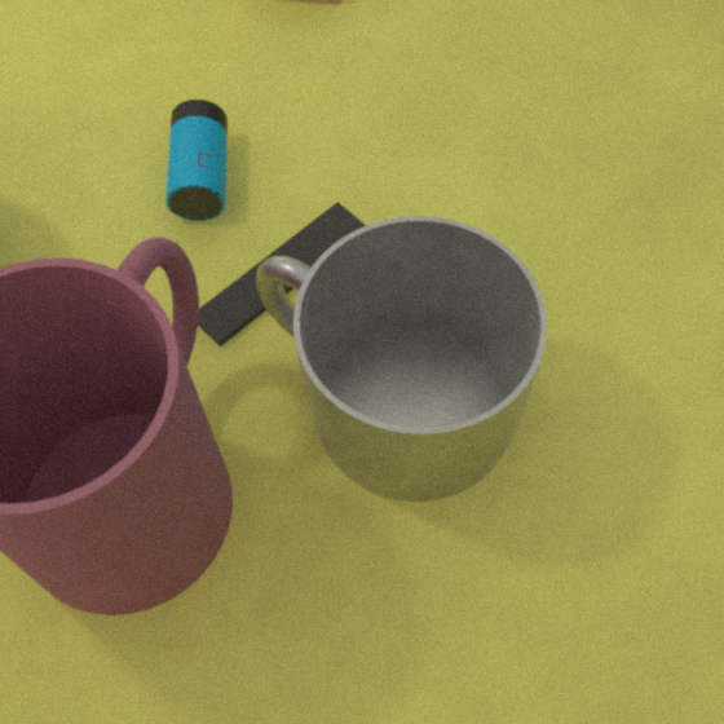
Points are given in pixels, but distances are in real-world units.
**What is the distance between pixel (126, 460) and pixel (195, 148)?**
Approx. 202 mm

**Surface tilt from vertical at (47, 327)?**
Approx. 0 degrees

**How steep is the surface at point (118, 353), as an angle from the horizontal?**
Approx. 90 degrees

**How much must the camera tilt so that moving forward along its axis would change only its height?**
Approx. 28 degrees

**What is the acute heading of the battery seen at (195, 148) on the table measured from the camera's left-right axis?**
Approx. 87 degrees

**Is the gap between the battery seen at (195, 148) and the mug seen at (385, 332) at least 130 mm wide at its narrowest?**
Nope

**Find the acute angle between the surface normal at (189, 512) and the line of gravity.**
Approx. 90 degrees

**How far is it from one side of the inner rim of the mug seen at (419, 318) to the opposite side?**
Approx. 82 mm

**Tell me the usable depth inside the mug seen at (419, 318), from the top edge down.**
Approx. 68 mm

